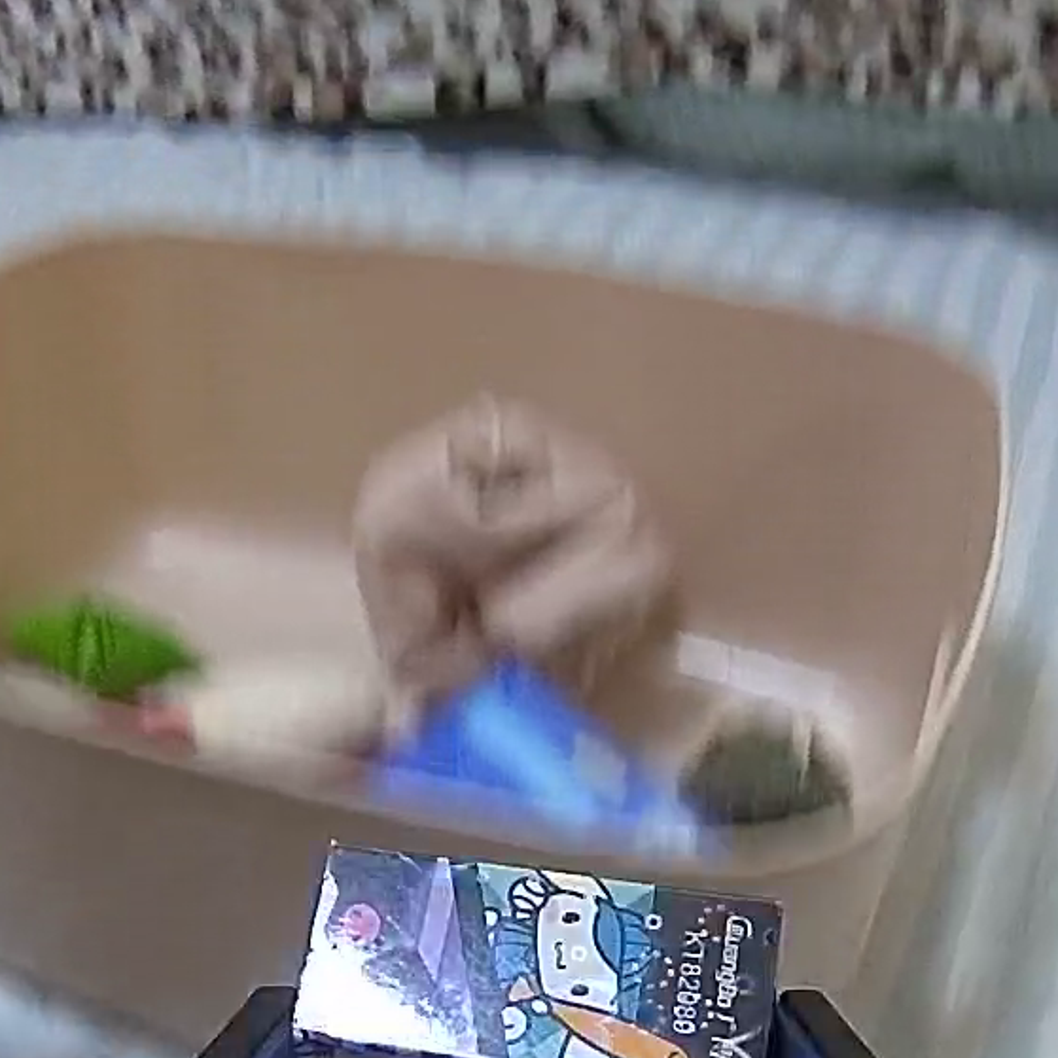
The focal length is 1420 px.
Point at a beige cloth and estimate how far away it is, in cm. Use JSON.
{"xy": [504, 538], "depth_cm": 34.9}
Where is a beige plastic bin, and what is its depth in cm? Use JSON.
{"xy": [188, 409], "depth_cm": 44.1}
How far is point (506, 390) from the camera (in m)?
0.399
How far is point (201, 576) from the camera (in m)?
0.456
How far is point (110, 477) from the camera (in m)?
0.451
